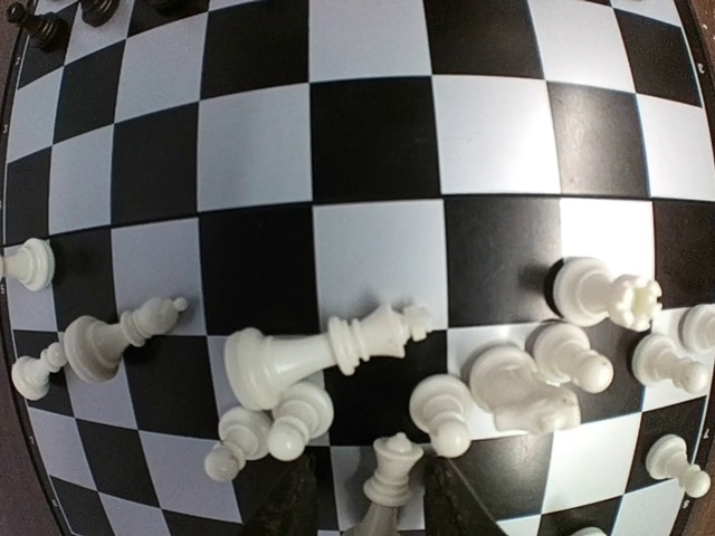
Q: Please tell me the depth of the spot at (455, 462) as seen from the camera.
A: 94 mm
Q: Tell me if the spot at (165, 350) is beyond 50 mm from the camera. Yes or no?
A: yes
Q: Please estimate how far the spot at (572, 174) lies from the spot at (165, 350).
A: 121 mm
Q: Along the viewing direction, how far away is the spot at (435, 132)?
A: 87 mm
